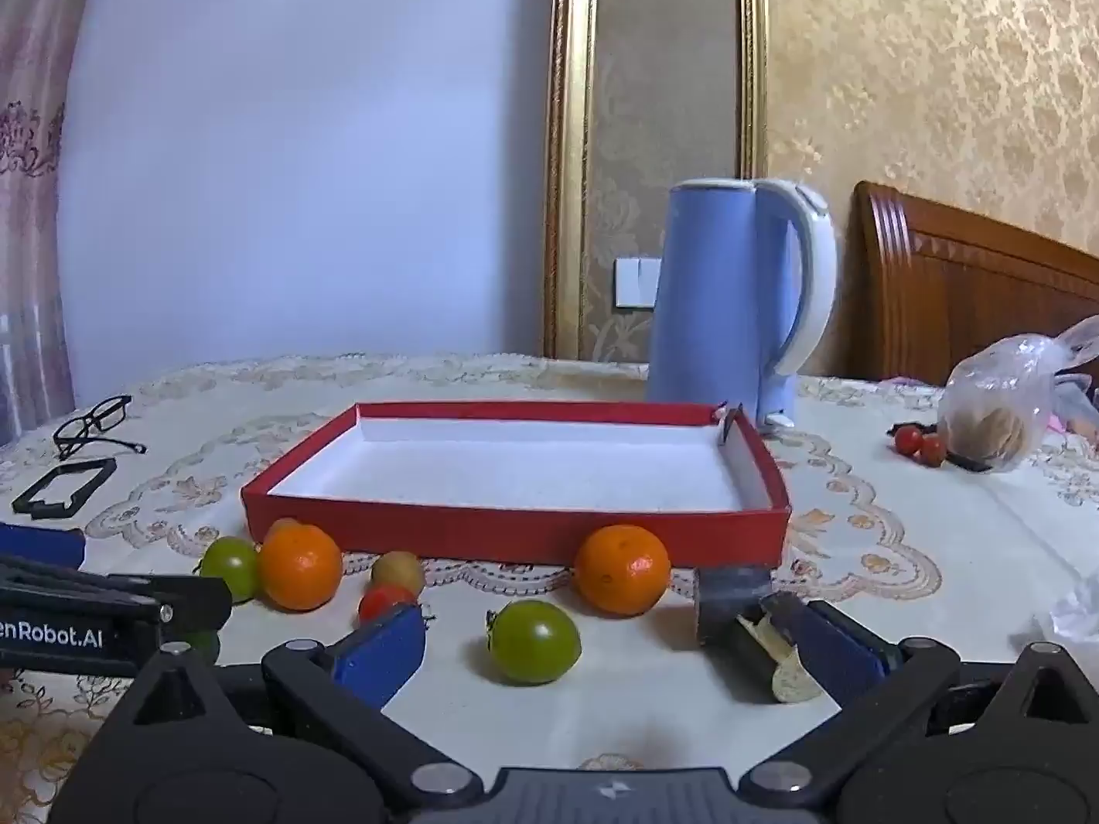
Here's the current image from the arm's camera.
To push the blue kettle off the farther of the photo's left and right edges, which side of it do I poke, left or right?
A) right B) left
A) right
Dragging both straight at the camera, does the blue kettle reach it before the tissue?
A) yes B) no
B) no
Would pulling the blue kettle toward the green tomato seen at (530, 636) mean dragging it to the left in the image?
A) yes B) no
A) yes
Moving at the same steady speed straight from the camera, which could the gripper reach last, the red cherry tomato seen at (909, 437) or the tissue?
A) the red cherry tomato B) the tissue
A) the red cherry tomato
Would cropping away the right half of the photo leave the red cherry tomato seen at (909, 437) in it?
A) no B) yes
A) no
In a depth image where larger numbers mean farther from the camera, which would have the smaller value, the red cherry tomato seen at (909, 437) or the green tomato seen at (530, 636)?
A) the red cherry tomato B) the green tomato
B) the green tomato
